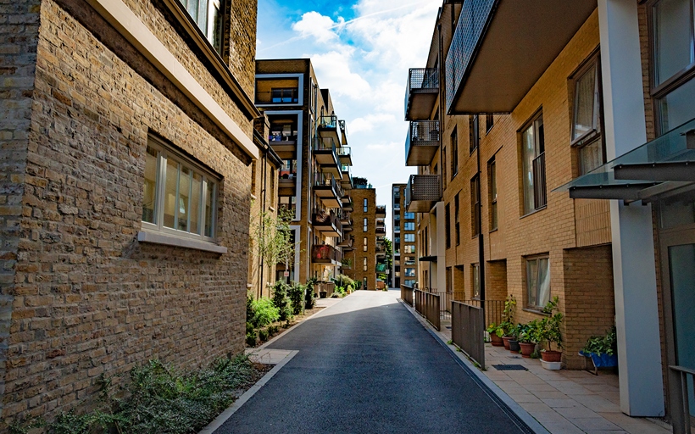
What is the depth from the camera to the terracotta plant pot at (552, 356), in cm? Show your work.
Edge pixels: (541, 355), (561, 355)
Real span across the view ≈ 35.6 cm
Apparent span = 561 − 541 = 20 px
Focal length ≈ 480 px
Distance from the camera = focal length × real span ÷ apparent span = 480 × 35.6 ÷ 20 = 854.4 cm
